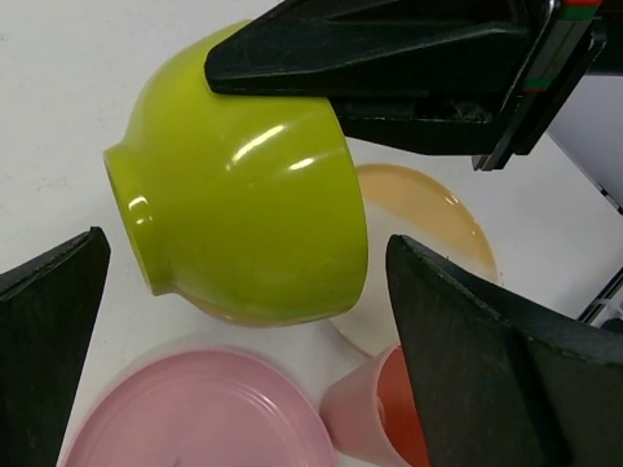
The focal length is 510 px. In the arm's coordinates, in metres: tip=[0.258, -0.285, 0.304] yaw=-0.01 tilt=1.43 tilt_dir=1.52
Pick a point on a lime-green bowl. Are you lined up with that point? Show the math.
Lime-green bowl: at (242, 206)
Going straight down, the gripper lands at: (245, 243)
Gap right in the image ≈ -0.005 m
Gap up in the image ≈ 0.002 m
Image right, in the arm's axes = (cos(yaw), sin(yaw)) = (cos(-0.01), sin(-0.01)) = (1.000, -0.010)
Image up, in the arm's axes = (-sin(yaw), cos(yaw)) = (0.010, 1.000)
Move = gap right × image right + gap up × image up = -0.005 × (1.000, -0.010) + 0.002 × (0.010, 1.000) = (-0.005, 0.002) m
Target = tip + move = (0.258, -0.285) + (-0.005, 0.002) = (0.253, -0.283) m
Distance to move = √((-0.005)² + 0.002²) = 0.005 m
Lined up (within 0.02 m)? 0.005 < 0.02, so yes
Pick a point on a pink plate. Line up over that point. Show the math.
Pink plate: at (198, 439)
Going straight down, the gripper lands at: (245, 243)
Gap right in the image ≈ 0.038 m (measured parallel to the ground, though from here the point appears left of the landing spot)
Gap up in the image ≈ -0.034 m
Image right, in the arm's axes = (cos(yaw), sin(yaw)) = (cos(-0.01), sin(-0.01)) = (1.000, -0.010)
Image up, in the arm's axes = (-sin(yaw), cos(yaw)) = (0.010, 1.000)
Move = gap right × image right + gap up × image up = 0.038 × (1.000, -0.010) + (-0.034) × (0.010, 1.000) = (0.038, -0.034) m
Target = tip + move = (0.258, -0.285) + (0.038, -0.034) = (0.296, -0.319) m
Distance to move = √(0.038² + (-0.034)²) = 0.051 m
Lined up before moving (within 0.02 m)? 0.051 ≥ 0.02, so no
